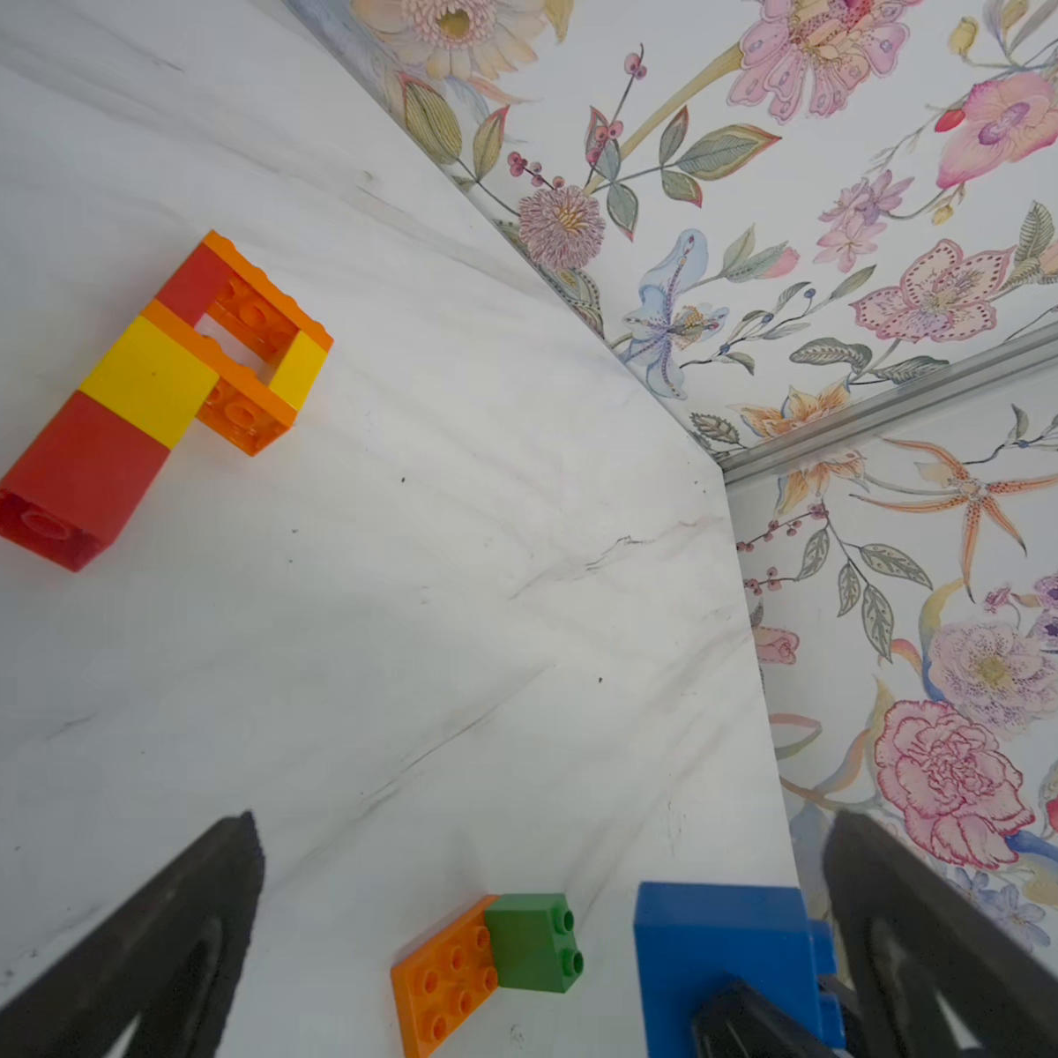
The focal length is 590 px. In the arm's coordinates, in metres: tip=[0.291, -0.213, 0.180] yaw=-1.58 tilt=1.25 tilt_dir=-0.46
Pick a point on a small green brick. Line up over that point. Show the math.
Small green brick: pixel (539, 960)
Spot straight below the gripper: (110, 881)
Gap right in the picture ≈ 0.161 m
Gap up in the picture ≈ -0.025 m
Picture right, in the arm's axes = (cos(yaw), sin(yaw)) = (cos(-1.58), sin(-1.58)) = (-0.009, -1.000)
Picture up, in the arm's axes = (-sin(yaw), cos(yaw)) = (1.000, -0.009)
Move = gap right × picture right + gap up × picture up = 0.161 × (-0.009, -1.000) + (-0.025) × (1.000, -0.009) = (-0.026, -0.161) m
Goal = tip + move = (0.291, -0.213) + (-0.026, -0.161) = (0.265, -0.374) m
Distance to move = √((-0.026)² + (-0.161)²) = 0.163 m
Lined up to begin with (within 0.02 m)? 0.163 ≥ 0.02, so no
